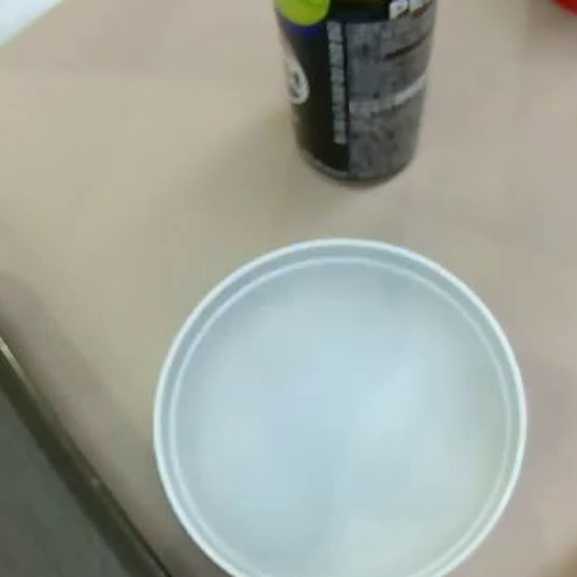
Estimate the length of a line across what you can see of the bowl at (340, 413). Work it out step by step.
Real size ≈ 11.1 cm
Opposite edges: (155, 423), (525, 423)
Apparent size = 525 - 155 = 370 px
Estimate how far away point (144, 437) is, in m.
0.25
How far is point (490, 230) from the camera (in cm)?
25.0
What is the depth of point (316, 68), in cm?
19.2
